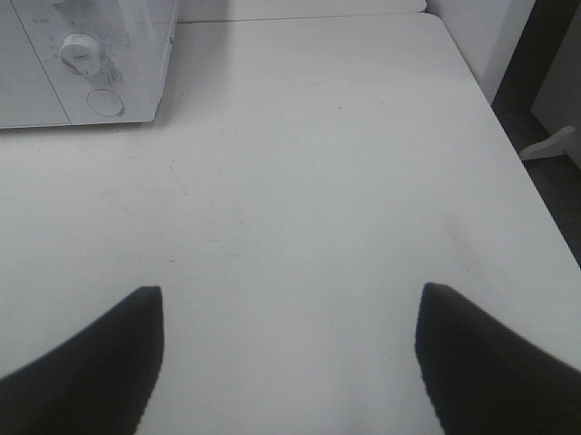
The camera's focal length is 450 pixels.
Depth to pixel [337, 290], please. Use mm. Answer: 391 millimetres, roughly.
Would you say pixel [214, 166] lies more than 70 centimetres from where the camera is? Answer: no
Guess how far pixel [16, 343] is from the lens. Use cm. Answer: Roughly 36.7 centimetres from the viewpoint.
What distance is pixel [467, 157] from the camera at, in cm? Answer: The camera is 49.8 centimetres from pixel [467, 157].
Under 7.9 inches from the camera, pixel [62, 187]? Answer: no
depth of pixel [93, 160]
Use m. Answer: Pixel [93, 160] sits about 0.500 metres away.
